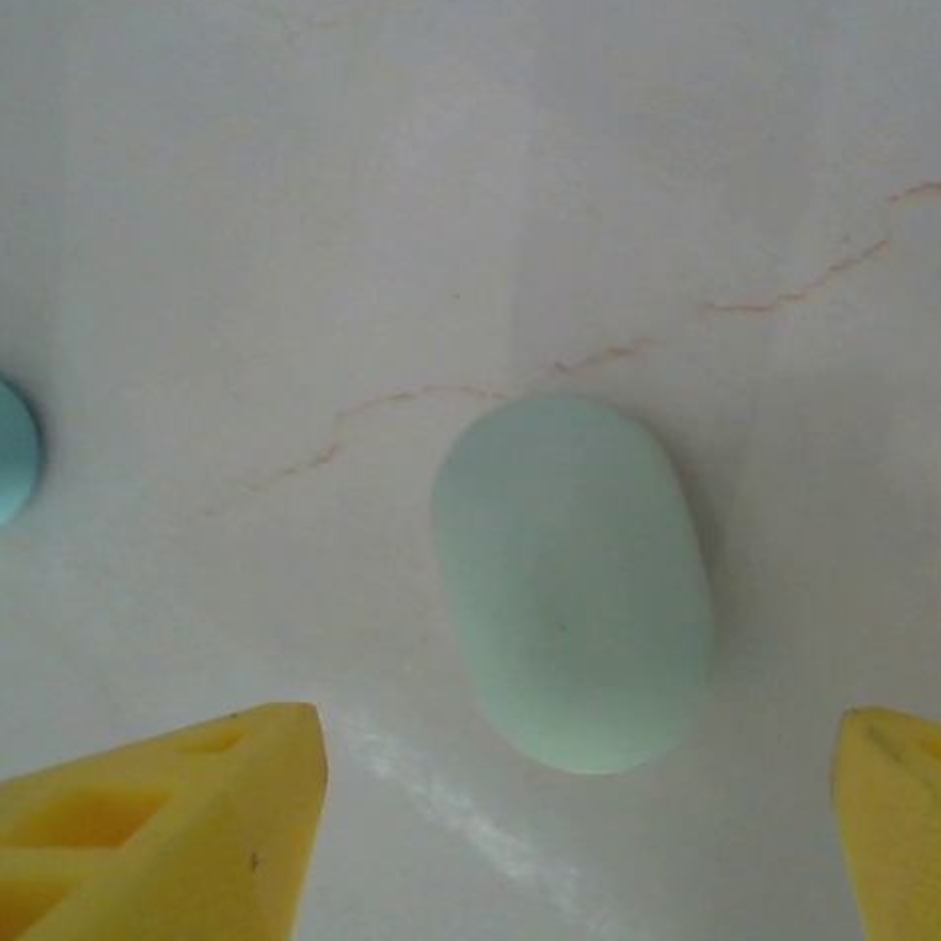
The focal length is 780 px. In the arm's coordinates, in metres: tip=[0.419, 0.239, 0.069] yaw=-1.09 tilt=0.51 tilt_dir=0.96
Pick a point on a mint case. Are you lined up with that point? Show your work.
Mint case: pixel (571, 585)
Where the gripper would land: (615, 689)
Gap right in the picture ~ -0.007 m
Gap up in the picture ~ 0.015 m
Picture right, in the arm's axes = (cos(yaw), sin(yaw)) = (cos(-1.09), sin(-1.09)) = (0.462, -0.887)
Picture up, in the arm's axes = (-sin(yaw), cos(yaw)) = (0.887, 0.462)
Move = gap right * picture right + gap up * picture up = -0.007 * (0.462, -0.887) + 0.015 * (0.887, 0.462) = (0.010, 0.013) m
Target = tip + move = (0.419, 0.239) + (0.010, 0.013) = (0.429, 0.252) m
Distance to move = sqrt(0.010**2 + 0.013**2) = 0.016 m
Lined up (within 0.02 m)? 0.016 < 0.02, so yes
